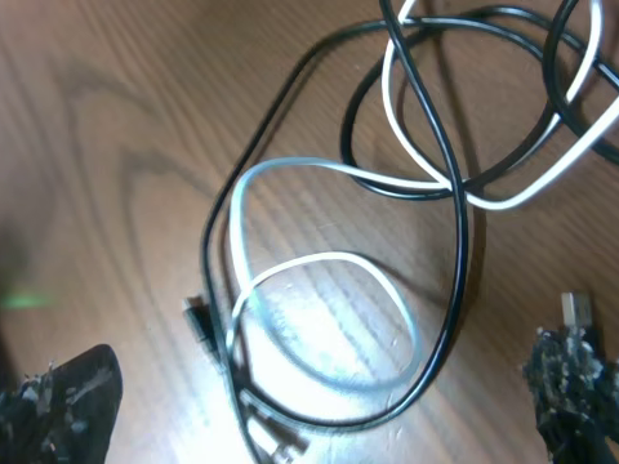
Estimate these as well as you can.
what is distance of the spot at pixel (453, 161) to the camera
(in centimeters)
Approximately 17.4 centimeters.

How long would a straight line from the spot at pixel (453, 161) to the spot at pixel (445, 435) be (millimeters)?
113 millimeters or so.

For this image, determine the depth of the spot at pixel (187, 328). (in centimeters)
Maybe 22.8 centimeters.

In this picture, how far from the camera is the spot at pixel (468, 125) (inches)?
Looks like 7.3 inches.

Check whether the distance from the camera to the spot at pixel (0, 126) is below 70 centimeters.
yes

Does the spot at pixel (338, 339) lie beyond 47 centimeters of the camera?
no

